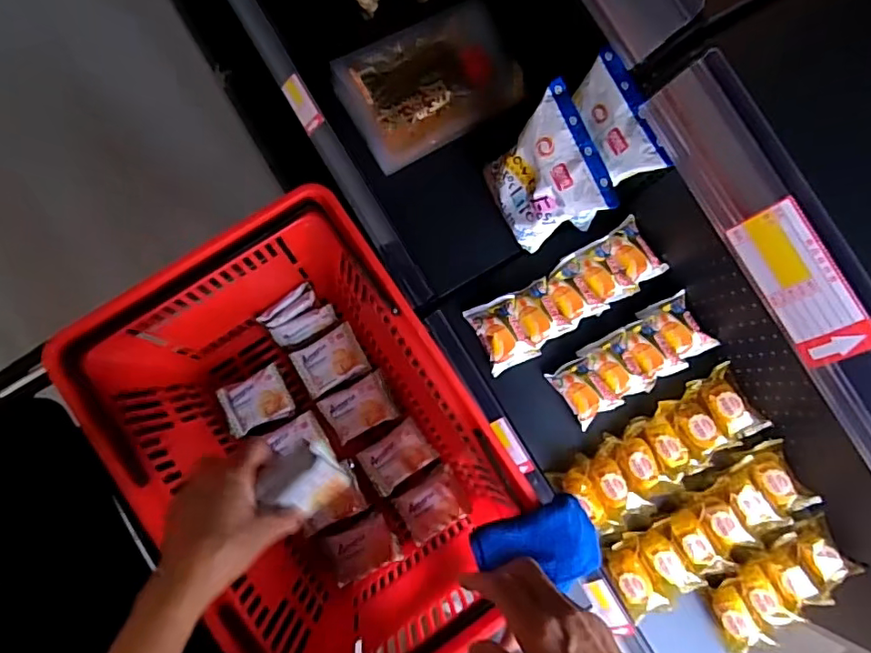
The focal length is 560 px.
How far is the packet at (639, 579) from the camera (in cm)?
85.7
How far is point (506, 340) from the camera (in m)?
0.86
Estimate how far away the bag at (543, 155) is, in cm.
81.3
